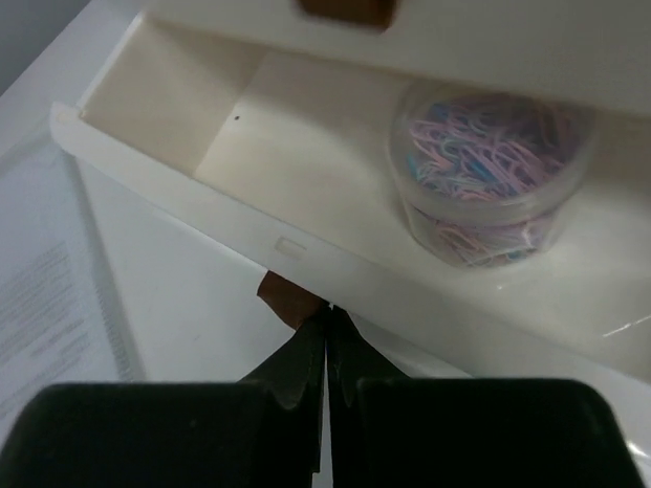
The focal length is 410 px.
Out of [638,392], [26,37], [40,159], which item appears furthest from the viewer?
[26,37]

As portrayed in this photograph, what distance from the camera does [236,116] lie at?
0.765 feet

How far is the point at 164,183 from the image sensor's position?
14.1 cm

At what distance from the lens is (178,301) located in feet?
0.682

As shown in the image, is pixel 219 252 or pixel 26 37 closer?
pixel 219 252

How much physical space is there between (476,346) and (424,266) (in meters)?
0.077

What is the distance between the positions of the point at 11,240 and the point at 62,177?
2.07 inches

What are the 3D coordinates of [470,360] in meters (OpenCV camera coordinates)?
(0.034, 0.028, 0.096)

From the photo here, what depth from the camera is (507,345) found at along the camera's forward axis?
94 millimetres

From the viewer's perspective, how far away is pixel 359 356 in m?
0.094

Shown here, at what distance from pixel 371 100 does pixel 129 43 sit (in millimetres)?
111

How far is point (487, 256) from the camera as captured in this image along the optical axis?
155 millimetres

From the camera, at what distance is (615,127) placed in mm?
162

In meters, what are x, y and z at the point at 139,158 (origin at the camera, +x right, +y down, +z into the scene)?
(-0.067, -0.031, 0.149)

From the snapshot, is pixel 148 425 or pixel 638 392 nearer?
pixel 148 425

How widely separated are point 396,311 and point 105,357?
175mm

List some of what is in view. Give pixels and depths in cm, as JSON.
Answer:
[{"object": "open drawer", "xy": [304, 152], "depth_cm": 20.9}]

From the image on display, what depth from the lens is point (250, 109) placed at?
0.758 feet
